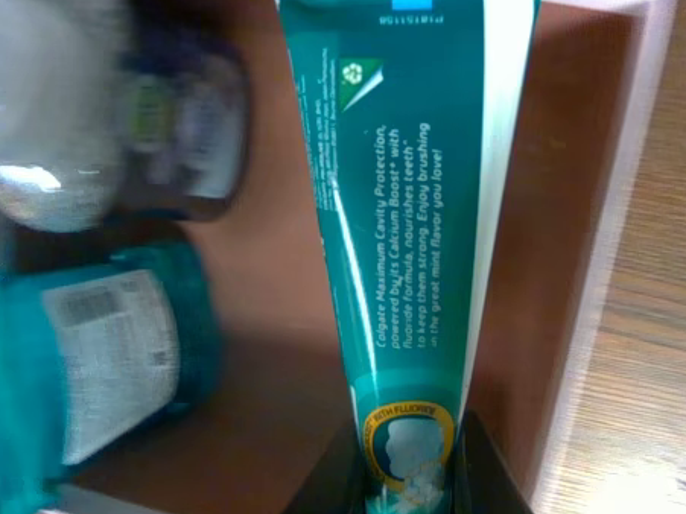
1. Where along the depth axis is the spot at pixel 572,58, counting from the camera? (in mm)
It's roughly 205 millimetres from the lens.
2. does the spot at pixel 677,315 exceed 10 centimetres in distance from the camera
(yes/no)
yes
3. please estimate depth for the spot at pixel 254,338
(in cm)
Somewhere near 25.3 centimetres.
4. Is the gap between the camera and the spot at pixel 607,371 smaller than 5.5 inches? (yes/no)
no
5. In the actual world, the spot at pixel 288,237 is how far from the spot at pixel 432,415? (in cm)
About 18.5 centimetres apart.
